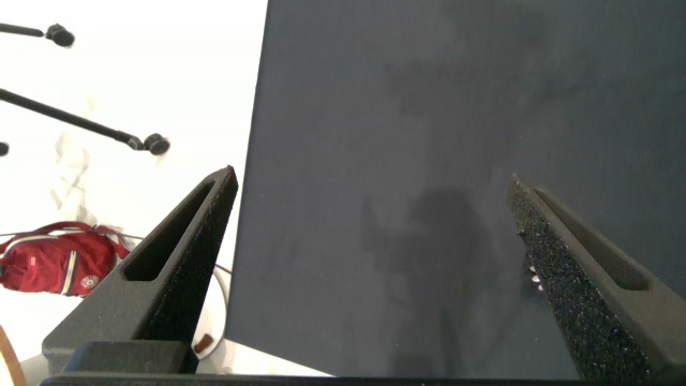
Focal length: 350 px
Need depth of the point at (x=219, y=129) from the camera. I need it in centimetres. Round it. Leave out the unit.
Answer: 132
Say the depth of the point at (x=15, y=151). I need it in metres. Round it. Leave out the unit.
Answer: 1.69
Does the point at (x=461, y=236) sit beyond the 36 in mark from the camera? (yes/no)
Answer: No.
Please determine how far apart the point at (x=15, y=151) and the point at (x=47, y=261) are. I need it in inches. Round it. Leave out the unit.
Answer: 27
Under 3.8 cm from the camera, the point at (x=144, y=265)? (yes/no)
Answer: No.
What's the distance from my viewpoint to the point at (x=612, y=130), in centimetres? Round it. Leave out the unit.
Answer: 33
